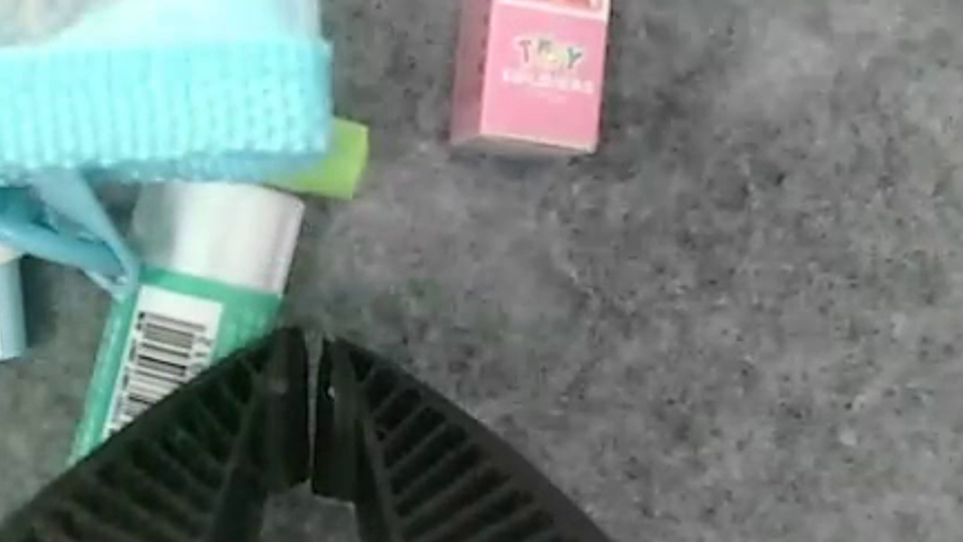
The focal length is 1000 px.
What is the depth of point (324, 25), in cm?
13.9
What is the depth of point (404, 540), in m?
0.094
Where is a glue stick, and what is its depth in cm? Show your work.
Pixel: (215, 244)
Opposite edges: (115, 310), (247, 344)
Size in pixels = √((247 - 115)² + (344 - 310)²) = 136 px
Physical size ≈ 1.7 cm
Distance = focal length × physical size / size in pixels = 1000 × 1.7 / 136 = 12.5 cm
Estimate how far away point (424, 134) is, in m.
0.141
